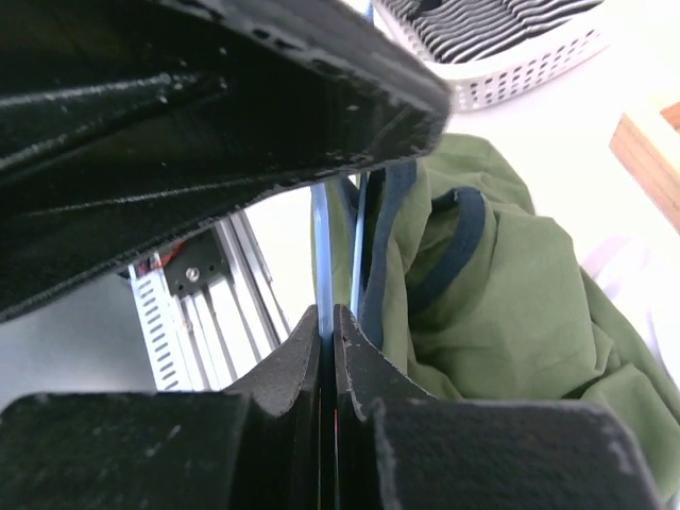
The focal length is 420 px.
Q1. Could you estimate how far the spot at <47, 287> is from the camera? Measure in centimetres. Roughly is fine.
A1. 6 centimetres

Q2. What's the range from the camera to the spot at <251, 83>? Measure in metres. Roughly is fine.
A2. 0.05 metres

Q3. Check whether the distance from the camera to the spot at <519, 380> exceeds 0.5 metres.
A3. nope

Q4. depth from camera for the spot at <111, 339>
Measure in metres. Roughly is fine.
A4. 0.46 metres

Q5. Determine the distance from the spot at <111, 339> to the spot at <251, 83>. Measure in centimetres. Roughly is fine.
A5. 49 centimetres

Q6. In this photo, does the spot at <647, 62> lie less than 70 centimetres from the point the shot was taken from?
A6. yep

